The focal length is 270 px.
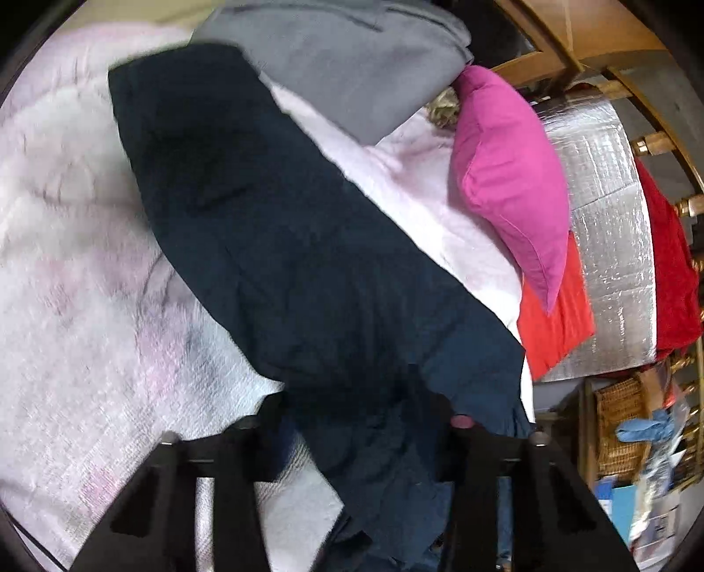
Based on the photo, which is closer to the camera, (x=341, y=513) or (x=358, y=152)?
(x=341, y=513)

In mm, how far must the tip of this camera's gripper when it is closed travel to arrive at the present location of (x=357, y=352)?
12

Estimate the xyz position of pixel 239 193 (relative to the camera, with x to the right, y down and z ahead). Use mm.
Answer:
(-54, -52, 114)

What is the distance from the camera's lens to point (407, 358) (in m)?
0.13

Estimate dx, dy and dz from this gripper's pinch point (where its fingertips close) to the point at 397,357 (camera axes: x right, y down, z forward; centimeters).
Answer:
(2.3, -0.7, 0.1)

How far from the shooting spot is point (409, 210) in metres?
0.32

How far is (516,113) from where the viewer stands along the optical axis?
26.0 cm

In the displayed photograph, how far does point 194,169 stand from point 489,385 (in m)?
0.21

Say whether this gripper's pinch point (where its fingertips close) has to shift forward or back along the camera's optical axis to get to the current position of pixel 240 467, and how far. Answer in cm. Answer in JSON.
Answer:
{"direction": "back", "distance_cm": 7.4}

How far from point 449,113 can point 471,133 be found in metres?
0.09

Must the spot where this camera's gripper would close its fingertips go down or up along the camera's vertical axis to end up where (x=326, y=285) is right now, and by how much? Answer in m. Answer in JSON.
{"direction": "up", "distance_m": 0.043}

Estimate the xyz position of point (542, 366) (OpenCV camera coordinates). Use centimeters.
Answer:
(62.9, 21.1, 71.3)

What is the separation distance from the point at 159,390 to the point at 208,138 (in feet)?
0.41

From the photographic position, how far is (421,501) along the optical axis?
122 millimetres

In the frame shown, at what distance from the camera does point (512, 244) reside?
37.1cm

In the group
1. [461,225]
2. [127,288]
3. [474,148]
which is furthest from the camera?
[461,225]

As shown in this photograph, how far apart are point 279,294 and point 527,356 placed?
2.671 feet

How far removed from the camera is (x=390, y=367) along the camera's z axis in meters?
0.13

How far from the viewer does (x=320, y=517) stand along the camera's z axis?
0.12m

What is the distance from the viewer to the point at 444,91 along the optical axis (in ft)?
1.00

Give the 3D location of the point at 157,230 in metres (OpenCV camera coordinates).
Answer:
(-0.087, -0.032, 0.095)

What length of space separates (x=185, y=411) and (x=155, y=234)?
0.259 feet

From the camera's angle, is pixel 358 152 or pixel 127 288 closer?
pixel 127 288

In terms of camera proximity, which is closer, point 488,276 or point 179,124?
point 179,124

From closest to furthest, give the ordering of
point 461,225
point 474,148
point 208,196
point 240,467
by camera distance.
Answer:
1. point 240,467
2. point 208,196
3. point 474,148
4. point 461,225

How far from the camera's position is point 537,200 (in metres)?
0.27

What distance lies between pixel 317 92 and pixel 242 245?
0.23 metres
